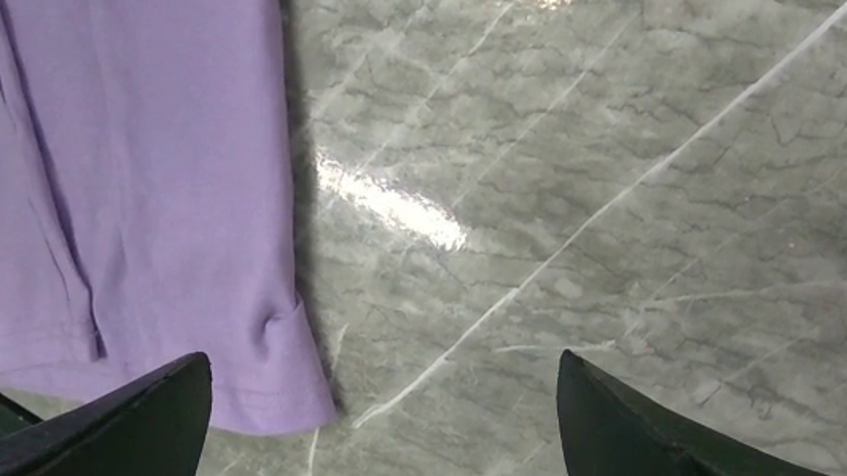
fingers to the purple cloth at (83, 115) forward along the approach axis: 16 centimetres
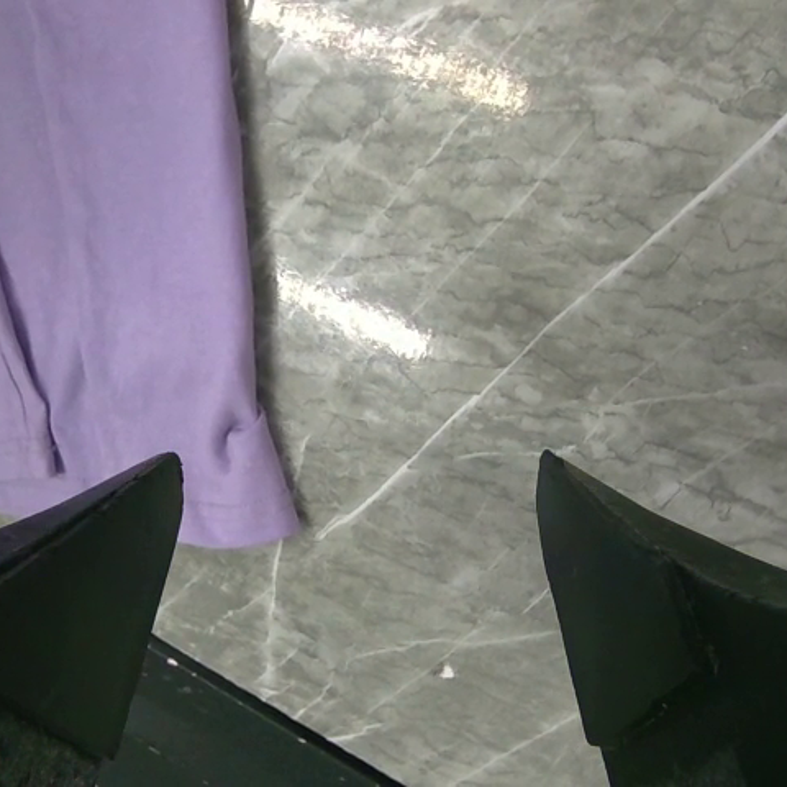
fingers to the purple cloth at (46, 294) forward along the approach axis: 15 centimetres
